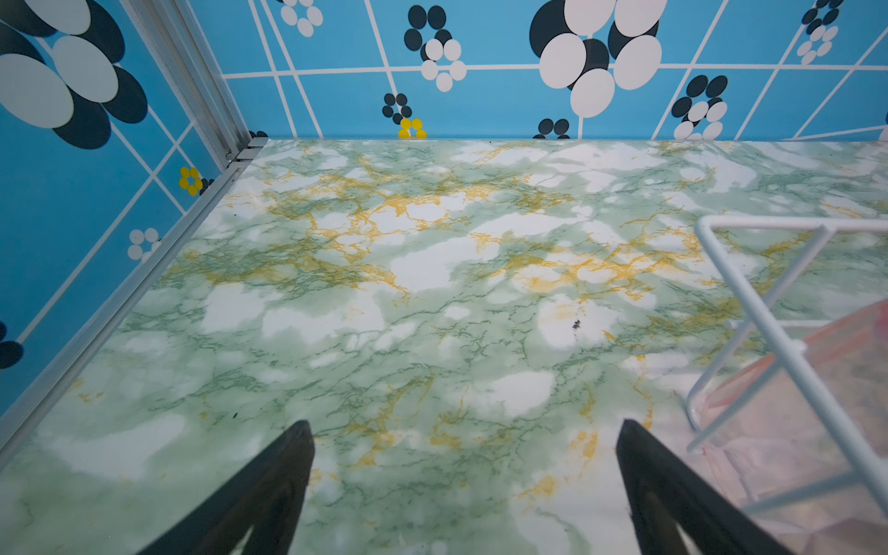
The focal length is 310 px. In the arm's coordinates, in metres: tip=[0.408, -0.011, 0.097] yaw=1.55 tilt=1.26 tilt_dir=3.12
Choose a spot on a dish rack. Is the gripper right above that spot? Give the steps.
Dish rack: at (763, 320)
Where the gripper would land: (460, 499)
Gap right in the picture ≈ 0.092 m
Gap up in the picture ≈ 0.023 m
Picture right, in the arm's axes = (cos(yaw), sin(yaw)) = (cos(1.55), sin(1.55)) = (0.021, 1.000)
Picture up, in the arm's axes = (-sin(yaw), cos(yaw)) = (-1.000, 0.021)
Move = gap right × picture right + gap up × picture up = 0.092 × (0.021, 1.000) + 0.023 × (-1.000, 0.021) = (-0.021, 0.092) m
Target = tip + move = (0.408, -0.011) + (-0.021, 0.092) = (0.387, 0.081) m
Length of the move = √((-0.021)² + 0.092²) = 0.094 m
Lined up (within 0.02 m)? 0.094 ≥ 0.02, so no
